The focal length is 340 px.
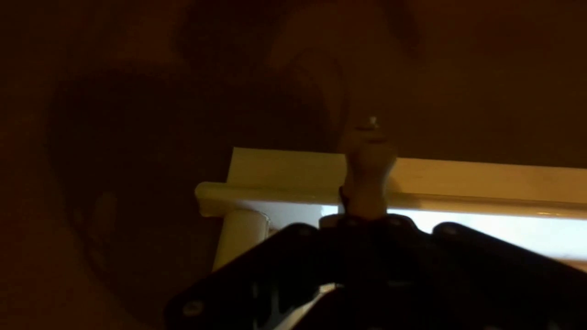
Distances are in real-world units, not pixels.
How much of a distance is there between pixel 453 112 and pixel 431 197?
0.169 m

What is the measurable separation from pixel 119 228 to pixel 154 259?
0.166 ft

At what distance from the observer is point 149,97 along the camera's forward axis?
1.368ft

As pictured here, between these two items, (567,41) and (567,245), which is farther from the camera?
(567,41)

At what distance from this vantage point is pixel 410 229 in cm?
12.4

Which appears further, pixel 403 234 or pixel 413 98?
pixel 413 98

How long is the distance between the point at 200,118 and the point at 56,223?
18.4cm

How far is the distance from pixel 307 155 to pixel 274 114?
0.281ft

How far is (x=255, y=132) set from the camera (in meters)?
0.402

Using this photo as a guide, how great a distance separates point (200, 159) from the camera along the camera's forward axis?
379 mm

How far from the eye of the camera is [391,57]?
482 mm

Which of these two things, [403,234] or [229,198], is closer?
[403,234]

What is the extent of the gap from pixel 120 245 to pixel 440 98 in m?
0.415

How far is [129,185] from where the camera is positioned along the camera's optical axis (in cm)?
36.2

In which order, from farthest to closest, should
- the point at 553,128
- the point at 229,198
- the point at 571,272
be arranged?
1. the point at 553,128
2. the point at 229,198
3. the point at 571,272

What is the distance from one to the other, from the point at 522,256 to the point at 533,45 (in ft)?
1.756

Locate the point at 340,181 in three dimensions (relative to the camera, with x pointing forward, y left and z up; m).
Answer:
(0.333, -0.045, -0.015)

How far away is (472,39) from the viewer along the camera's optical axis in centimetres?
50.7

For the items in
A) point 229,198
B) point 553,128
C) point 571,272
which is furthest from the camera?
point 553,128

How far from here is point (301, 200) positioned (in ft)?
1.017

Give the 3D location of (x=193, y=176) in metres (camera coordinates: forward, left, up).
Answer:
(0.368, 0.111, -0.011)

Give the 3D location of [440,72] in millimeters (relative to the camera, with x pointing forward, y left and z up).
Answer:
(470, -203, 131)

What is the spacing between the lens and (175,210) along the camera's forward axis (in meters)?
0.349
